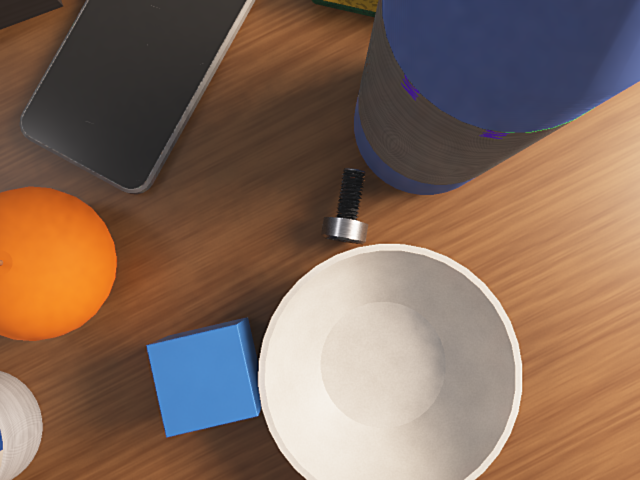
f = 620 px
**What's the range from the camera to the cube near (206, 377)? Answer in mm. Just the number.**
281

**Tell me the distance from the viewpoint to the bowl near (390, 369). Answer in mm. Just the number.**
319

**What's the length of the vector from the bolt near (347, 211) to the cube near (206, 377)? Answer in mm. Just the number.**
104

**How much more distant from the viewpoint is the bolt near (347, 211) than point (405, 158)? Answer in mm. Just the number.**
57

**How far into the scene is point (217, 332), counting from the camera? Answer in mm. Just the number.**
282

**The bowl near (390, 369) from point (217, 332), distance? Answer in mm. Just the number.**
93

